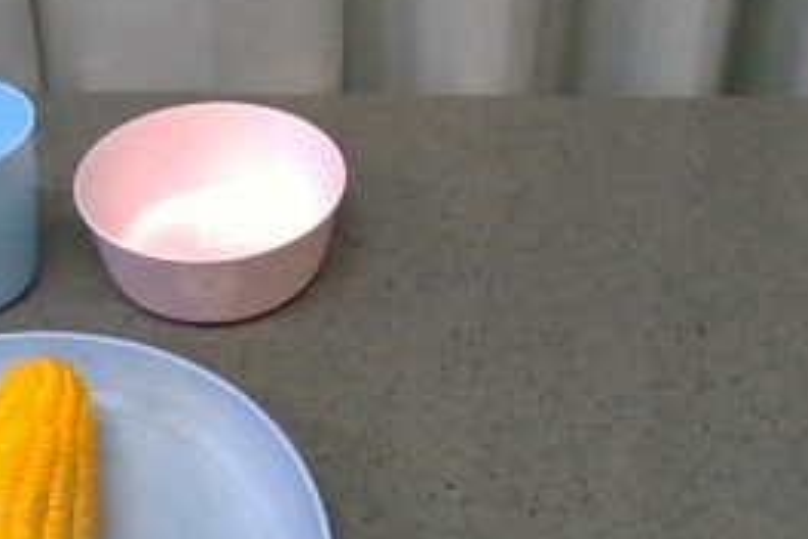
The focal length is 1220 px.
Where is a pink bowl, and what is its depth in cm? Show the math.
Location: (206, 200)
Edges: (81, 212), (335, 212)
Apparent span = 335 − 81 = 254 px
Real span ≈ 11.3 cm
Distance = focal length × real span ÷ apparent span = 1220 × 11.3 ÷ 254 = 54.3 cm
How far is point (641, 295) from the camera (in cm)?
53.8
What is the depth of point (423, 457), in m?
0.46
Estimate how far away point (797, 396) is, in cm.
48.3
